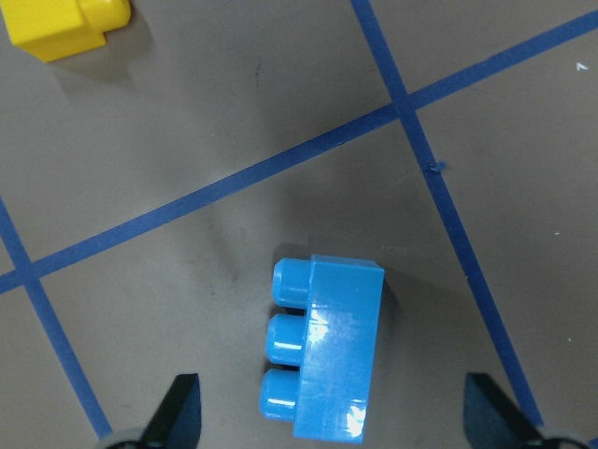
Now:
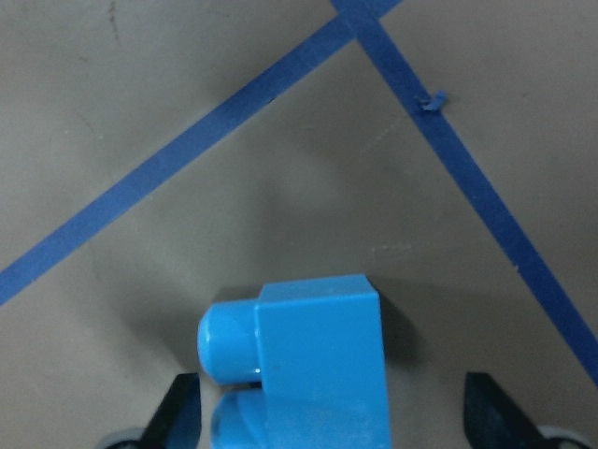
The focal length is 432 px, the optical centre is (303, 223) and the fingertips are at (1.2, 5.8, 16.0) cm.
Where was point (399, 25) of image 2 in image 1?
[427, 117]
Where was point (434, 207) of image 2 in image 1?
[426, 229]
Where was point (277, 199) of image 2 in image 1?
[330, 204]
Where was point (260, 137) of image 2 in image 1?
[329, 165]
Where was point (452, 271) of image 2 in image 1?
[428, 273]
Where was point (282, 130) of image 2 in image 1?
[343, 163]
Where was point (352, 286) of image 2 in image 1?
[369, 264]
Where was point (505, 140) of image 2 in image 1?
[475, 199]
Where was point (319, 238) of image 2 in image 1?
[351, 235]
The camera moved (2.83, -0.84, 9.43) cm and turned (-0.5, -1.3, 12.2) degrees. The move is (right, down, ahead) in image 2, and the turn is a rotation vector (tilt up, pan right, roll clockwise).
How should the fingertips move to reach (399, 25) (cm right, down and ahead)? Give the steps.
In image 1: (427, 117)
Lens distortion: small
Without the rotation = (427, 117) rotated by (0.5, 1.3, -12.2) degrees = (412, 87)
Disparity in y = 87 - 25 = 62 px
Pixels from centre = 87 - 223 = -136 px
Depth = (focal length * move down - pixels from centre * move ahead) / disparity = (432 * (-0.84) - (-136) * 9.43) / 62 = (-362.88 - (-1282.48)) / 62 = 919.6 / 62 = 14.8 cm
Right of the camera = (x - centre x) * depth / focal length = (399 - 303) * 14.8 / 432 = 3.3 cm
Down from the camera = (y - centre y) * depth / focal length = (25 - 223) * 14.8 / 432 = -6.8 cm
Offset = (right, down, depth) - fingertips = (3.3, -6.8, 14.8) - (1.2, 5.8, 16.0) = (2.1, -12.6, -1.2) cm
Would the fingertips close on that exact spot? no
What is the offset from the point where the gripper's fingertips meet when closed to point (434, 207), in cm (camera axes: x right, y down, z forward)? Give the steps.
In image 1: (426, 229)
Lens distortion: small
Without the rotation = (426, 229) rotated by (0.5, 1.3, -12.2) degrees = (435, 198)
Disparity in y = 198 - 207 = -9 px, too small to triangulate
Depth by eye: about 15.5 cm
Right of the camera = (x - centre x) * depth / focal length = (434 - 303) * 15.5 / 432 = 4.7 cm
Down from the camera = (y - centre y) * depth / focal length = (207 - 223) * 15.5 / 432 = -0.6 cm
Offset = (right, down, depth) - fingertips = (4.7, -0.6, 15.5) - (1.2, 5.8, 16.0) = (3.5, -6.4, -0.5) cm
Would the fingertips close on that exact spot? no
